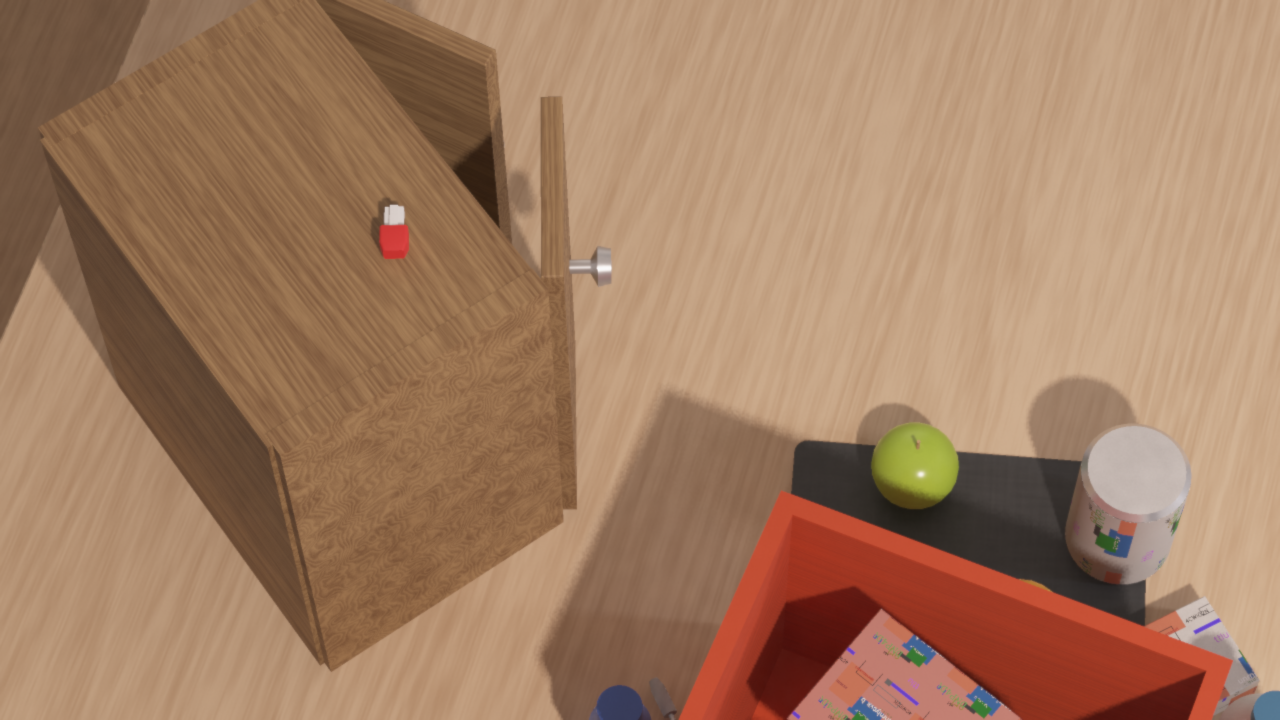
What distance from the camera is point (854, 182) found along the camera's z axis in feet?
8.083

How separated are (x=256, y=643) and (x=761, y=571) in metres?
0.411

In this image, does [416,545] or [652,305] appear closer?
[416,545]

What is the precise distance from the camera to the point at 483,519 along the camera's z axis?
224.5 cm

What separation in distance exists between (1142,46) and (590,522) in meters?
0.575

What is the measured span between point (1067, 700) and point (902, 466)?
22.0 centimetres

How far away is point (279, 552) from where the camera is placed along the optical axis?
85.32 inches

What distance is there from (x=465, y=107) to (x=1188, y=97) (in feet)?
2.031

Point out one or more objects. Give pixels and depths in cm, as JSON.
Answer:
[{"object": "can", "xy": [1127, 503], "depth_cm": 221.5}]

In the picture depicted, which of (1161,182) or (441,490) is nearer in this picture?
(441,490)

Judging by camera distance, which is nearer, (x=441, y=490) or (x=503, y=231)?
(x=441, y=490)

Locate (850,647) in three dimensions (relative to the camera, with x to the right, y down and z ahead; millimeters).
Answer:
(132, 181, 2083)

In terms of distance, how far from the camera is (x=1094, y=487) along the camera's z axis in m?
2.221

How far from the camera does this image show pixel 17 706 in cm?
227.4

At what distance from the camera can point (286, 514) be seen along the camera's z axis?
6.798ft

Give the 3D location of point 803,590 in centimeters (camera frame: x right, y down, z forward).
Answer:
(10.8, 15.2, 218.5)

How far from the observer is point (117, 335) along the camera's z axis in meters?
2.258

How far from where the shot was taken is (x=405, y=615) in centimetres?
228.8
